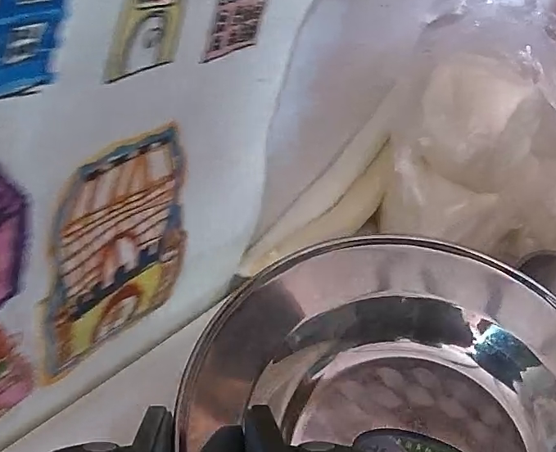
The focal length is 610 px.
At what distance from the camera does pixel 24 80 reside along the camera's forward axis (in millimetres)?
161

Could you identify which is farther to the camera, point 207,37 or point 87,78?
point 207,37

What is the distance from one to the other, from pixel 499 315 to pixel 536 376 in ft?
0.083

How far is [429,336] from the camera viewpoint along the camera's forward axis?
0.203 meters

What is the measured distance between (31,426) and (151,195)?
0.109m

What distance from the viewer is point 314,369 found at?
7.39 inches

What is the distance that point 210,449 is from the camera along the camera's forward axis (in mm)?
146

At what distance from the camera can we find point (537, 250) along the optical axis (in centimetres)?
39.5

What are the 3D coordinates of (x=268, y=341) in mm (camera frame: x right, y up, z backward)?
(-3, -34, -181)

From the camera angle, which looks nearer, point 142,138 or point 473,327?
point 473,327

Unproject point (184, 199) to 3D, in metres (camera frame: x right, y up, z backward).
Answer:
(-0.041, 0.012, -0.268)

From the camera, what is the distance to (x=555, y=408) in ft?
0.617

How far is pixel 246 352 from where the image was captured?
17.4cm

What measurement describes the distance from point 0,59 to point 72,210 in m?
0.071

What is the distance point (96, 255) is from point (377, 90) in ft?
0.785

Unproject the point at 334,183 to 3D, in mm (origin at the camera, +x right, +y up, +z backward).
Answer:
(36, 28, -392)

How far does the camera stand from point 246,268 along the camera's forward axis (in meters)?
0.338

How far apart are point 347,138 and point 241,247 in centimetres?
11.5

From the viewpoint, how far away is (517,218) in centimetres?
38.7

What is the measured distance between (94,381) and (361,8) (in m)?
0.243

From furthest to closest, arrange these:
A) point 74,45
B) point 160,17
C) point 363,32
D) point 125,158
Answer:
point 363,32
point 125,158
point 160,17
point 74,45

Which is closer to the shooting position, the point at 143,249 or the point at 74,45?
the point at 74,45

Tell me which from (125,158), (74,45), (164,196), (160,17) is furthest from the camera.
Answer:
(164,196)
